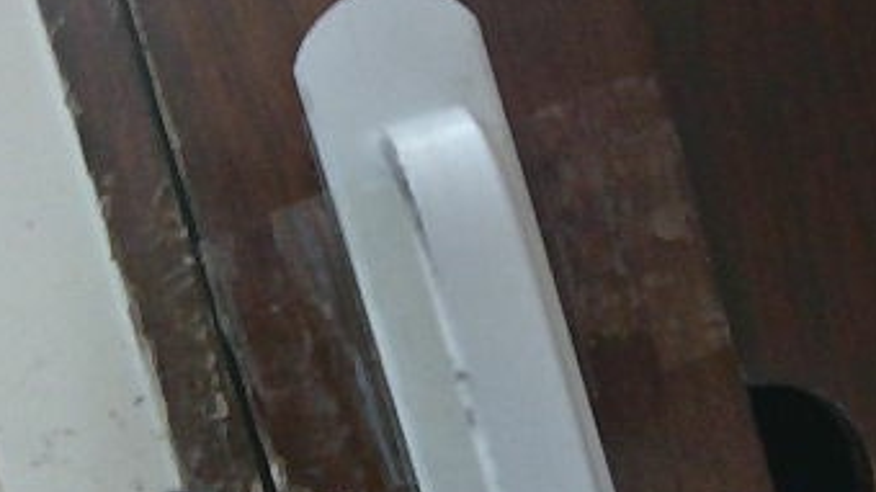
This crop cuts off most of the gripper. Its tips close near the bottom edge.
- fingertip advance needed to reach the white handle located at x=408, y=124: 2.3 cm.
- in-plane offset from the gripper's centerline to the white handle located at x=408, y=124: Left by 2.5 cm, then up by 4.4 cm.
